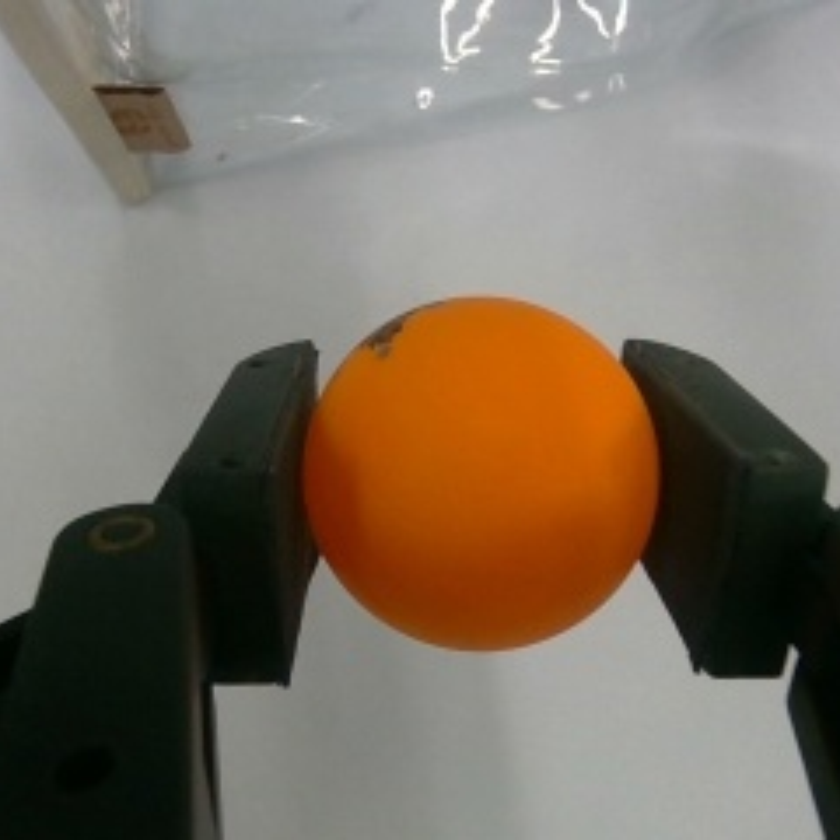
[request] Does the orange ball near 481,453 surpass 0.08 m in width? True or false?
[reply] false
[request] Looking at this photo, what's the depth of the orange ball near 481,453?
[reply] 8.4 cm
